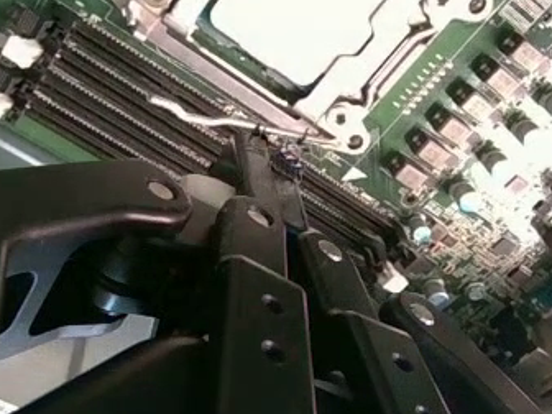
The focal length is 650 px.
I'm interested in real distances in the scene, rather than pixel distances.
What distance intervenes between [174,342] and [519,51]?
0.532 feet

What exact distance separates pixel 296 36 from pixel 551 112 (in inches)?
3.43

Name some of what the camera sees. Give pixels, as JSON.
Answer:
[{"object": "thin wire locking lever", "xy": [196, 119]}]

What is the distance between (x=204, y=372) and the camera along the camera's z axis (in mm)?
81

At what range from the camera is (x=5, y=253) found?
80mm

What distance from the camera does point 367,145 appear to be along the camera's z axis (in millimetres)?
224

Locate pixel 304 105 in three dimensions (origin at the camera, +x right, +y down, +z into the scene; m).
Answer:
(0.009, -0.032, 0.208)

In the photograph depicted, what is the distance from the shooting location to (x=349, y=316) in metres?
0.102

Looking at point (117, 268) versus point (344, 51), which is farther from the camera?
point (344, 51)

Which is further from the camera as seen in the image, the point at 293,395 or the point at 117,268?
the point at 117,268

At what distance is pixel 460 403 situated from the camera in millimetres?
107

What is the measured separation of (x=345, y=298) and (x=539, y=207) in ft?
0.509

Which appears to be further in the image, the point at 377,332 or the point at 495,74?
the point at 495,74

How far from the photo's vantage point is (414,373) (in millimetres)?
94

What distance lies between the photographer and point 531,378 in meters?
0.255

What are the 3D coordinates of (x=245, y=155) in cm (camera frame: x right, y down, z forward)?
(-0.7, -1.2, 14.8)

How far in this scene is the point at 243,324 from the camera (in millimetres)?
86
